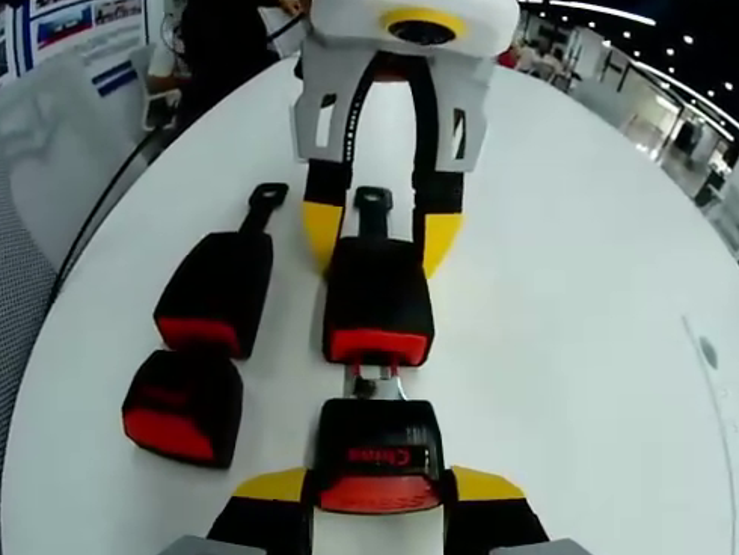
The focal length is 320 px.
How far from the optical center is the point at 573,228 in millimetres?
276

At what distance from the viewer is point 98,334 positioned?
5.88 inches

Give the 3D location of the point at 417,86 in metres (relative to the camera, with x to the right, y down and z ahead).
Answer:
(0.024, -0.100, 0.144)

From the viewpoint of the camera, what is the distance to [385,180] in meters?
0.279

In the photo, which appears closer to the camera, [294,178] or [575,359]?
[575,359]

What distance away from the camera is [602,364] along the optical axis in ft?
0.562

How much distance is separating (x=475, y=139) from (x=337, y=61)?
8.1 centimetres

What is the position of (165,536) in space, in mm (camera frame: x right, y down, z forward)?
(-94, 113, 86)

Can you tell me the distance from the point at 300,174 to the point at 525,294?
21.1cm

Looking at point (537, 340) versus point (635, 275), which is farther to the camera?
point (635, 275)

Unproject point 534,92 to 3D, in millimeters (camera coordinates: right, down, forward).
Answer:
(524, -615, 810)

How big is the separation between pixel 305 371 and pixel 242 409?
0.037m

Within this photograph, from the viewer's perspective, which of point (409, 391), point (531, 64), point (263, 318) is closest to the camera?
point (409, 391)

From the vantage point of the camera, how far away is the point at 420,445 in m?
0.106

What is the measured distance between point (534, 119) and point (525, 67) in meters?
4.187

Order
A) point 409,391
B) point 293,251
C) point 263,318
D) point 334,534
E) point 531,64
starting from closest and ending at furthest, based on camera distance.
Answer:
point 334,534 → point 409,391 → point 263,318 → point 293,251 → point 531,64

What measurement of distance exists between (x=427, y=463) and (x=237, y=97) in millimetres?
572

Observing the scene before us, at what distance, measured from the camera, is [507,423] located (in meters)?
0.143

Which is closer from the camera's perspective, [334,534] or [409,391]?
[334,534]

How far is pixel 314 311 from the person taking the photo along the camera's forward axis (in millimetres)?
178

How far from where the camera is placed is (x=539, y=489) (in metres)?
0.118

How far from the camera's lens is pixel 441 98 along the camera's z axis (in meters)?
0.138

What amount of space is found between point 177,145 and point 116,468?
1.179 feet
